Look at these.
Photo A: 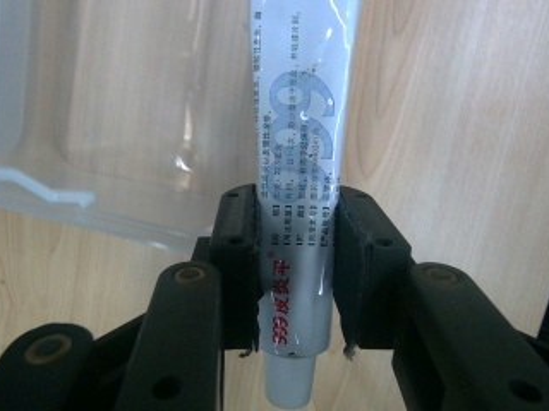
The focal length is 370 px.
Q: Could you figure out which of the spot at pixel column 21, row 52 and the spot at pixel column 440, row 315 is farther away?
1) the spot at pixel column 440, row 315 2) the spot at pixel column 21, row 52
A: 2) the spot at pixel column 21, row 52
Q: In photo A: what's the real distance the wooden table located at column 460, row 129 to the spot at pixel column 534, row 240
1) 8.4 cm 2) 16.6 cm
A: 1) 8.4 cm
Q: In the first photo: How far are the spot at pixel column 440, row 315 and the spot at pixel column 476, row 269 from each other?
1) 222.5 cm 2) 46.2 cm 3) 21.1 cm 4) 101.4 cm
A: 3) 21.1 cm
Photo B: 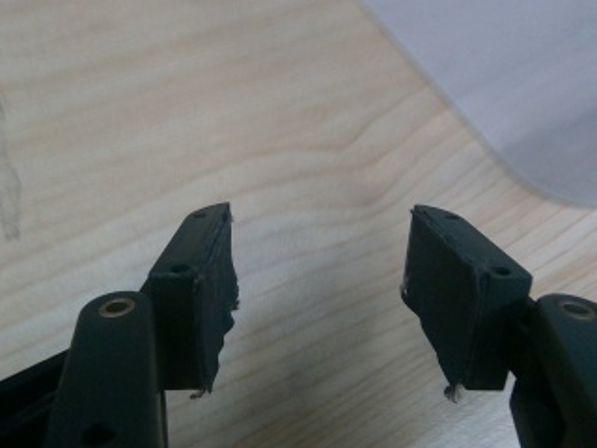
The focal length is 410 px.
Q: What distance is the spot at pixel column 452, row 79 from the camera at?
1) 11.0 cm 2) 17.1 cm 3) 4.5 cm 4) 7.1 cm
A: 2) 17.1 cm
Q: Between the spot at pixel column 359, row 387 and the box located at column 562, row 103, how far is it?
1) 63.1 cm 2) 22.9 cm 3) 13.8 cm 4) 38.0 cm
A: 3) 13.8 cm
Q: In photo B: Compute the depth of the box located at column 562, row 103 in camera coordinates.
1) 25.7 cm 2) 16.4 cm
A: 2) 16.4 cm
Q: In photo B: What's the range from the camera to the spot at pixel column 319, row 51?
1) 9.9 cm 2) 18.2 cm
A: 2) 18.2 cm
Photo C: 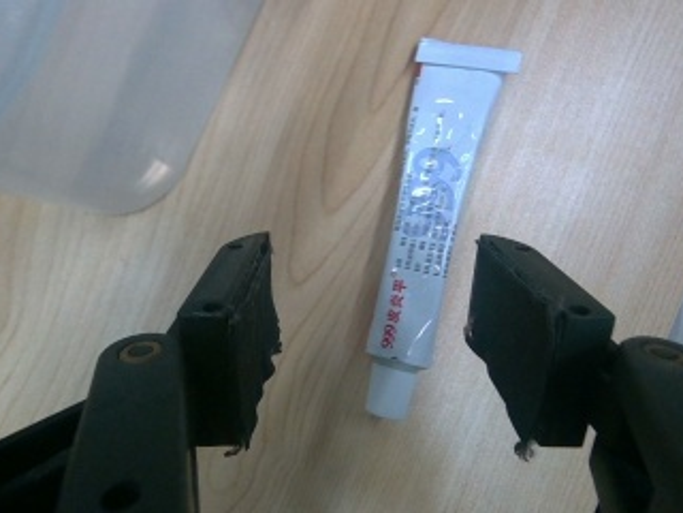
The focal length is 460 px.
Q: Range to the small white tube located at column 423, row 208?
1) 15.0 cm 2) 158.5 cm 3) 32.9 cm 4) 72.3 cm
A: 1) 15.0 cm
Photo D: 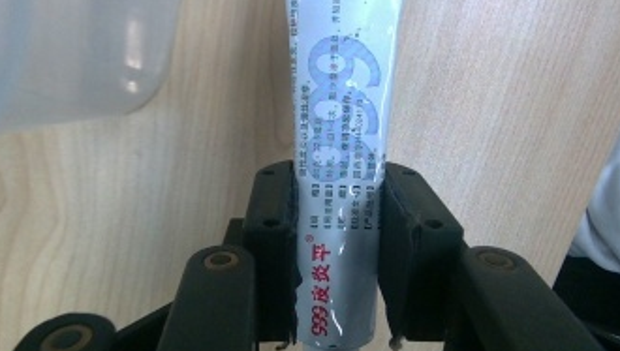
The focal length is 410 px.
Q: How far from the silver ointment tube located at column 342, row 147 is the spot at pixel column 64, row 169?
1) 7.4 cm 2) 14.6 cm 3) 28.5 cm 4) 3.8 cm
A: 2) 14.6 cm
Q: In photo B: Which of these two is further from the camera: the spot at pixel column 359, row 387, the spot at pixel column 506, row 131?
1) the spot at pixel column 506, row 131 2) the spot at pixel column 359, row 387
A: 1) the spot at pixel column 506, row 131
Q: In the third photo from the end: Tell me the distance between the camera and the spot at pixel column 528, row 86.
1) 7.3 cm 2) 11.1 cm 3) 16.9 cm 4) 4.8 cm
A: 3) 16.9 cm
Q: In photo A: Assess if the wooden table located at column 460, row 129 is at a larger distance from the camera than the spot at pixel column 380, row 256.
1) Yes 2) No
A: 1) Yes
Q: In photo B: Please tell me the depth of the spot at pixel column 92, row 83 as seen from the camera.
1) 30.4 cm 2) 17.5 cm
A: 2) 17.5 cm
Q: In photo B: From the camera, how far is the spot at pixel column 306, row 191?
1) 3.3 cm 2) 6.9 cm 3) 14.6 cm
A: 3) 14.6 cm
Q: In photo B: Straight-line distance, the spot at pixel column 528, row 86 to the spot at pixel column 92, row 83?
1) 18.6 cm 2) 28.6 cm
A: 1) 18.6 cm
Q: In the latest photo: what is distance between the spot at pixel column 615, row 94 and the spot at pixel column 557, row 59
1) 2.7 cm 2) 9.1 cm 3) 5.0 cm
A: 1) 2.7 cm
